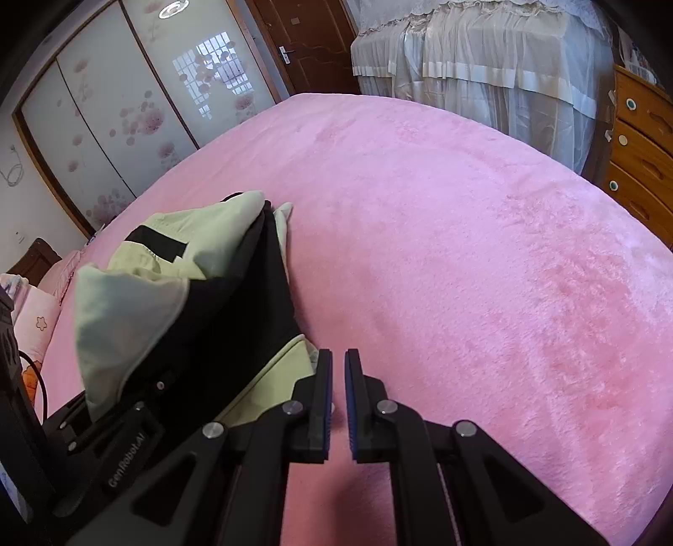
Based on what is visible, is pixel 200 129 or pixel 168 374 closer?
pixel 168 374

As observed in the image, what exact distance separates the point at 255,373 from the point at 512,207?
0.25 metres

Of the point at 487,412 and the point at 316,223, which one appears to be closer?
the point at 487,412

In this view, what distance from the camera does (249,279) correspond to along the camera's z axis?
0.20 metres

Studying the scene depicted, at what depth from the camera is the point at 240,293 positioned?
19.4 centimetres

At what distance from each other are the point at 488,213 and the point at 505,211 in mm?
20

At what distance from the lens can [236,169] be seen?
0.51 m

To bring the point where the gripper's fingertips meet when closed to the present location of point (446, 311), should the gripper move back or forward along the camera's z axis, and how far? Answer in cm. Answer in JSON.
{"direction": "forward", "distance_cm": 2.5}

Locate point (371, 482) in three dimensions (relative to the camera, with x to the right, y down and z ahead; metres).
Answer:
(0.018, 0.102, 0.107)

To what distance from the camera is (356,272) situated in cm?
19.6

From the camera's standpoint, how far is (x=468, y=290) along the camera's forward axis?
0.16m

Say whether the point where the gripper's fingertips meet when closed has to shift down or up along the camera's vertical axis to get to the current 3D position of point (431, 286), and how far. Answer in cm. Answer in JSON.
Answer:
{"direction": "up", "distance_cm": 3.9}

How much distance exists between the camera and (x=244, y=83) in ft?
4.52

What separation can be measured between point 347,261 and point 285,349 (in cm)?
8.6

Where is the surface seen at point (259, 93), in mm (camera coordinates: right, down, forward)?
(-590, -1510, 1479)

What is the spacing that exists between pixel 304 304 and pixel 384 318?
6.3 cm

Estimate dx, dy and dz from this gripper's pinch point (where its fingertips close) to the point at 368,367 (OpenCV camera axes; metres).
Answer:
(0.018, 0.010, 0.019)

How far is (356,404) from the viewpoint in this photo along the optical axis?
7.9 cm

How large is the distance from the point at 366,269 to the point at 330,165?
216mm

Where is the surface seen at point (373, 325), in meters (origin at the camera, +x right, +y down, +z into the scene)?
(0.024, 0.023, 0.164)

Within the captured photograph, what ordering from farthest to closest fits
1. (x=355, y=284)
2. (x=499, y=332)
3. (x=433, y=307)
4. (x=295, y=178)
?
(x=295, y=178)
(x=355, y=284)
(x=433, y=307)
(x=499, y=332)

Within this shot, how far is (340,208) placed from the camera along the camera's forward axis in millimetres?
254

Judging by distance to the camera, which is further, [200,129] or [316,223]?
[200,129]

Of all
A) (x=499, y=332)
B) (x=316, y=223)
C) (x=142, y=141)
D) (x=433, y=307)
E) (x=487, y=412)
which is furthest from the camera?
(x=142, y=141)

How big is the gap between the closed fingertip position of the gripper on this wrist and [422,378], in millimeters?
50

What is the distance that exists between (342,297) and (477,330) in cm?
9.6

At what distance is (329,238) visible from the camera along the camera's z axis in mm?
229
